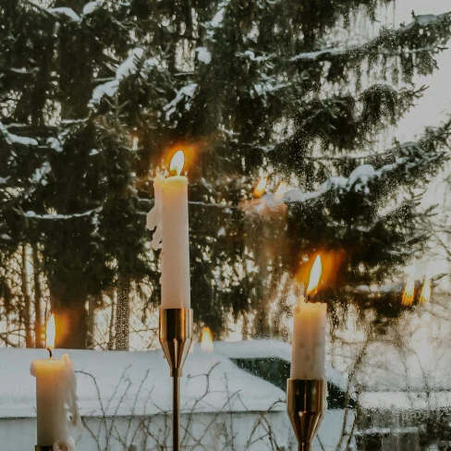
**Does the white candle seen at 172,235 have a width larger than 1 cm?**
yes

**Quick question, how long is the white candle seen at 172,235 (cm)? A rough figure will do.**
11 cm

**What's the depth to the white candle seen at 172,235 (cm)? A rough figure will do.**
76 cm

